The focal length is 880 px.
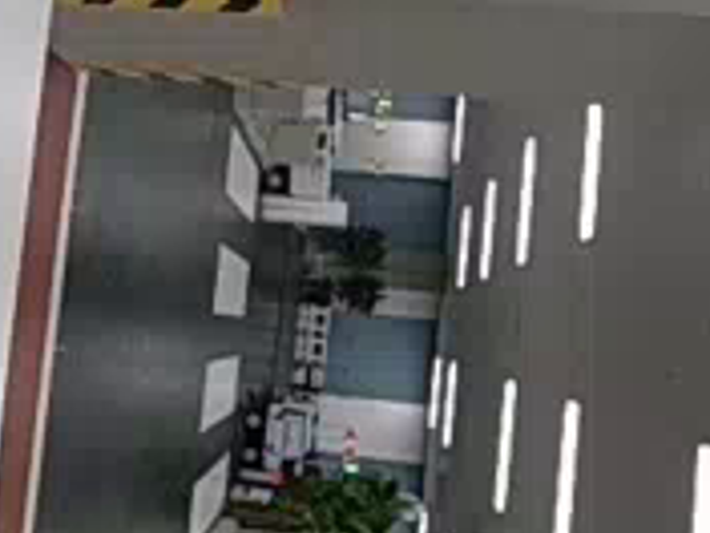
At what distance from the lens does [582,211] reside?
271.21 inches

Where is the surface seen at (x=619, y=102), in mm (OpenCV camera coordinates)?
(824, -520, 2913)

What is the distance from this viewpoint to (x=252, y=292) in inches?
360.47

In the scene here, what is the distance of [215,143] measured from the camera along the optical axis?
6164 millimetres

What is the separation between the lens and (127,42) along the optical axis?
262.3 centimetres

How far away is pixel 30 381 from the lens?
2.862 m

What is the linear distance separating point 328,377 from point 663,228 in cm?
816.3

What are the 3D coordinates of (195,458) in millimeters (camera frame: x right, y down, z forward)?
(-1195, 1430, 6461)

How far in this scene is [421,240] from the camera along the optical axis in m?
13.022

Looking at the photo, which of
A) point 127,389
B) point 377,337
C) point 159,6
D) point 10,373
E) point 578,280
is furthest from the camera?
point 377,337

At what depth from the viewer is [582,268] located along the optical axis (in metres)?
6.872

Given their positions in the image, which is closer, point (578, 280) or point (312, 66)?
point (312, 66)

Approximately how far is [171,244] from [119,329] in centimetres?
108.3

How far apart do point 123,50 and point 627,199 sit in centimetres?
407.1

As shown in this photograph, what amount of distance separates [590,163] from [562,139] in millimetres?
1216

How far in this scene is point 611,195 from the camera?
6.279m

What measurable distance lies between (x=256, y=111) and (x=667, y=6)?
525.1 centimetres

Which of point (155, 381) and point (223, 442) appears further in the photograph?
point (223, 442)

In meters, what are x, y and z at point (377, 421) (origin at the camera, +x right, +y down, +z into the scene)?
(0.279, 2.230, 12.822)

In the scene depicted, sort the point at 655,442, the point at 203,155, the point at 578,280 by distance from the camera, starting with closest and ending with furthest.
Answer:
the point at 655,442
the point at 203,155
the point at 578,280

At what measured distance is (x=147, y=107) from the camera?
4144 millimetres

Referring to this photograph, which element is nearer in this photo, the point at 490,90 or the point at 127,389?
the point at 490,90

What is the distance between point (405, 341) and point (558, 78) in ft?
33.826
